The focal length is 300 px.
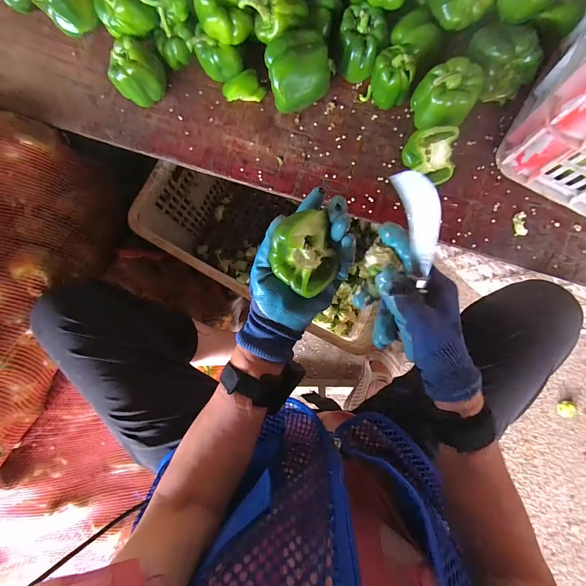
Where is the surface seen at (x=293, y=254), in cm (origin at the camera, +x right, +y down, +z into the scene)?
(0.1, -3.9, 30.4)

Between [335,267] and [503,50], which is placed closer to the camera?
[335,267]

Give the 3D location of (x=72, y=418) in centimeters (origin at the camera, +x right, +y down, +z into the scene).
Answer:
(-41.4, 23.5, 56.7)

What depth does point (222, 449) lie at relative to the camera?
0.318 metres

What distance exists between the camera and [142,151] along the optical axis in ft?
1.659

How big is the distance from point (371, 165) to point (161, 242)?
0.390 meters

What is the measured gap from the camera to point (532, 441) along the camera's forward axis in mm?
743

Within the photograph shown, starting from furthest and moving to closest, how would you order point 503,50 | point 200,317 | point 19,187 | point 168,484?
point 200,317 → point 19,187 → point 503,50 → point 168,484

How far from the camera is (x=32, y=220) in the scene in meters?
0.500

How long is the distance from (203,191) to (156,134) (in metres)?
0.225

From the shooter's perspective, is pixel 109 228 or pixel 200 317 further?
pixel 200 317

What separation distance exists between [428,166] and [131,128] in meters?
0.487

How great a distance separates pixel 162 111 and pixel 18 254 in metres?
0.327

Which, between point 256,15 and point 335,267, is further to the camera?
point 256,15

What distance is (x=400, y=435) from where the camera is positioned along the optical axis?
394 millimetres

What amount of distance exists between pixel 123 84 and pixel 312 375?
0.698 metres

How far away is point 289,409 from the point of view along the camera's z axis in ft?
1.360

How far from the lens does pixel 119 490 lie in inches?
23.31

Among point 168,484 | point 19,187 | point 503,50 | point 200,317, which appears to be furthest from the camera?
point 200,317

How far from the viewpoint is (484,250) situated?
45.4 centimetres

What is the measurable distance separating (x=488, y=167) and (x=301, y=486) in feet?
1.671

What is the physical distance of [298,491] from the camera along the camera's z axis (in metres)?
0.295

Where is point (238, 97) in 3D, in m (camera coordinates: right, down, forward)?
(-0.090, -0.320, 0.495)
